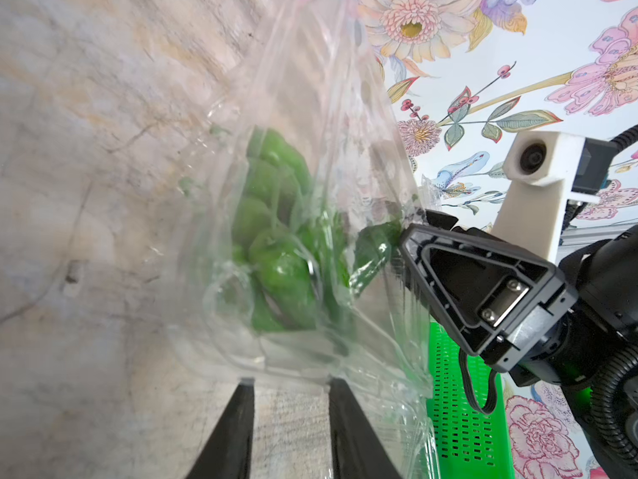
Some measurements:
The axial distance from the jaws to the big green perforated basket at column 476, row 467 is 11.6 cm.
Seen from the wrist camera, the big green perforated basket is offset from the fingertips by 21.0 cm to the right.
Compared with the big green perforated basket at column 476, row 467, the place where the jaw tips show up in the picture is higher.
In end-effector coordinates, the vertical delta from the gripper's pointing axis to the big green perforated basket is 28.1 cm down.
